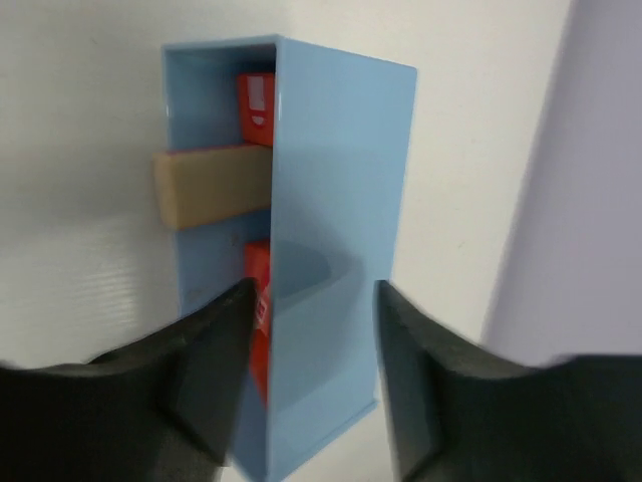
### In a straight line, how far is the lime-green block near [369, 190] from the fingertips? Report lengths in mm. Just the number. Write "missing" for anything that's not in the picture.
missing

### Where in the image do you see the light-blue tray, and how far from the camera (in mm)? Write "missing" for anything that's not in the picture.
[336, 181], 129 mm

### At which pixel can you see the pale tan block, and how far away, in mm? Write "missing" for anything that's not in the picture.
[212, 187], 155 mm

